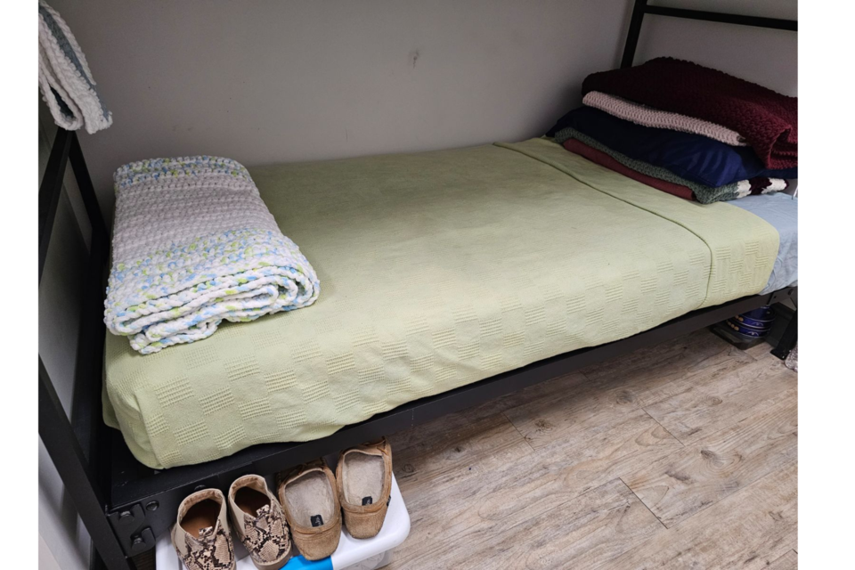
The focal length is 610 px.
For the green blanket at (431, 294) versus the maroon folded blanket at (712, 103), closer to the camera is the green blanket.
To fit around the tan slipper at (312, 508), the fingers should spread 9.5 cm.
The real width of the white knitted blanket at (197, 253) is roughly 34.9 cm.
The width of the pair of shoe at (337, 497) is 22.2 cm.
